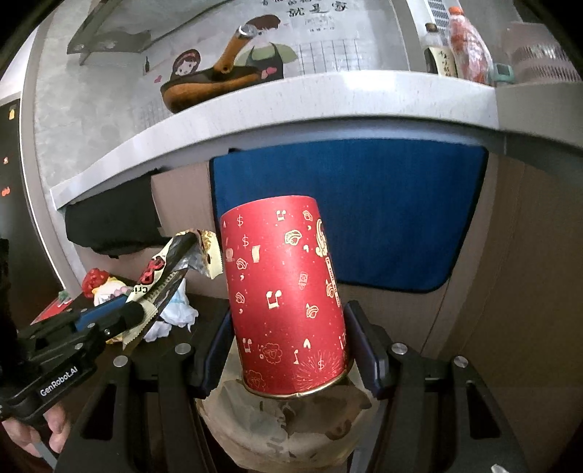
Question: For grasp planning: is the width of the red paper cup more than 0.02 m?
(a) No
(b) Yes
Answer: (b) Yes

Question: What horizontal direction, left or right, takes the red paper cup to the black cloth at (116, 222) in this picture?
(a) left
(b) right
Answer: (a) left

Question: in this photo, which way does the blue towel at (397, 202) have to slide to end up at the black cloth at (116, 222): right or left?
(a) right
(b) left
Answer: (b) left

